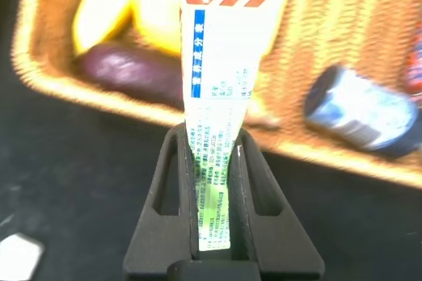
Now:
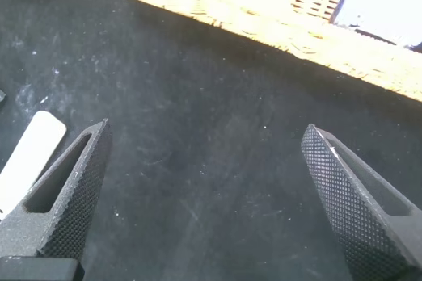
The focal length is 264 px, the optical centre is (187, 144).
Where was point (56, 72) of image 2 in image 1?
[15, 188]
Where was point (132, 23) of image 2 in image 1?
[94, 125]
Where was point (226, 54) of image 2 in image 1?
hidden
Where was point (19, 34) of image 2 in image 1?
out of view
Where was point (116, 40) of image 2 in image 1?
[80, 146]
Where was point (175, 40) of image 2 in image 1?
[147, 139]
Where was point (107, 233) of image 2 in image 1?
out of view
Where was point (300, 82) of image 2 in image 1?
[278, 165]
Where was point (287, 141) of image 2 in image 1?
hidden
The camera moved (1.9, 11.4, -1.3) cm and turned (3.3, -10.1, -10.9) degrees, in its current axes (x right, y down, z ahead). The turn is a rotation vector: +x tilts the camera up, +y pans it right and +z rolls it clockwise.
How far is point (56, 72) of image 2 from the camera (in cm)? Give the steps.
Match in image 1: (15, 188)
Lens distortion: small
Without the rotation = (15, 188) rotated by (-3.3, 10.1, 10.9) degrees = (68, 172)
Shift in y = 172 - 72 = 100 px
Pixels from centre = 172 - 144 = 28 px
Depth = (focal length * move down - pixels from centre * move ahead) / shift = (264 * 11.4 - 28 * (-1.3)) / 100 = (3009.6 - (-36.4)) / 100 = 3046 / 100 = 30.5 cm
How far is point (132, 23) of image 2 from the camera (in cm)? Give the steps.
Match in image 1: (94, 125)
Lens distortion: small
Without the rotation = (94, 125) rotated by (-3.3, 10.1, 10.9) degrees = (147, 129)
Shift in y = 129 - 23 = 106 px
Pixels from centre = 129 - 144 = -15 px
Depth = (focal length * move down - pixels from centre * move ahead) / shift = (264 * 11.4 - (-15) * (-1.3)) / 106 = (3009.6 - 19.5) / 106 = 2990.1 / 106 = 28.2 cm
